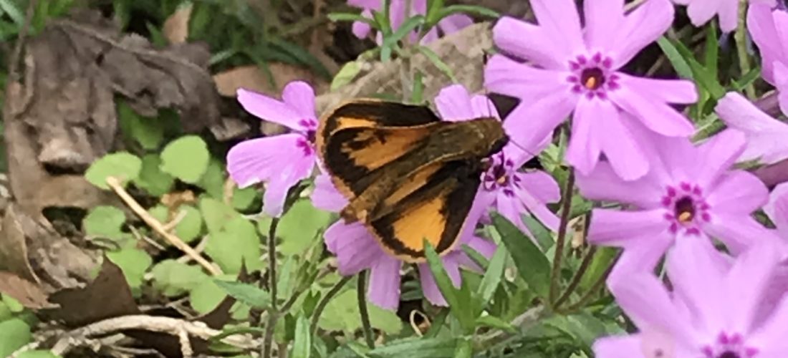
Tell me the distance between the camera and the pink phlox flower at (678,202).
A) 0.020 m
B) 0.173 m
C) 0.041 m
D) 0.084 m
B

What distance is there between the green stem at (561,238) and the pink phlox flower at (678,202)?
0.015 m.

